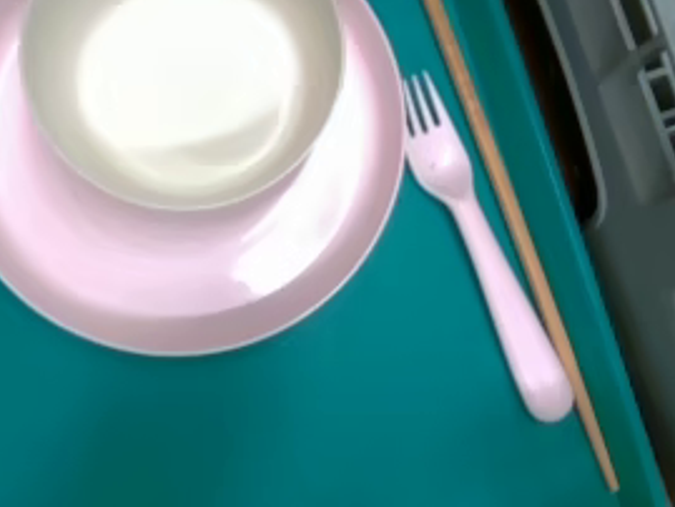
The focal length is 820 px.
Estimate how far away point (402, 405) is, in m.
0.351
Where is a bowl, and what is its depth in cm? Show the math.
Location: (181, 58)
Endpoints: (21, 52), (342, 52)
Apparent size = 342 - 21 = 321 px
Actual size ~ 12.6 cm
Depth = focal length * actual size / apparent size = 820 * 12.6 / 321 = 32.2 cm
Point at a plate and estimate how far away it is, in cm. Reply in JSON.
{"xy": [164, 282], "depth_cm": 34.0}
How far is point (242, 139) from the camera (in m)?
0.344
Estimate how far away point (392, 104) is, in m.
0.338
